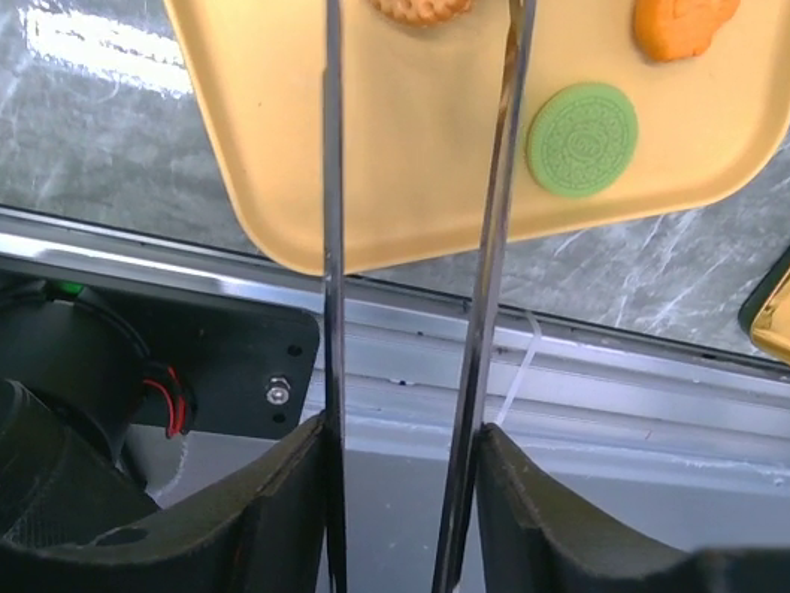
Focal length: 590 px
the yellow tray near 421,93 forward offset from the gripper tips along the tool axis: 12.9 centimeters
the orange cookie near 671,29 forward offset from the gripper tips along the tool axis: 13.4 centimeters
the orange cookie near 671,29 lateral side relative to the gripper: Right
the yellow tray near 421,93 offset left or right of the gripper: 0.2 centimeters right
